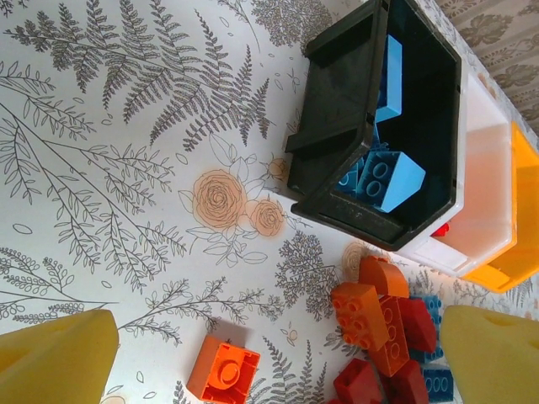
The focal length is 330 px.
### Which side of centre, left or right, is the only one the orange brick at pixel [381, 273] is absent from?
left

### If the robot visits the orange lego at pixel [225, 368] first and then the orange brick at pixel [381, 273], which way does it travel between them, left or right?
right

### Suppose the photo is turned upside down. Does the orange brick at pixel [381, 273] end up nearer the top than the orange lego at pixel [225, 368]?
no

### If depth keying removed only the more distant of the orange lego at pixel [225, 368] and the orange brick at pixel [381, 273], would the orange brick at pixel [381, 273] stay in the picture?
no

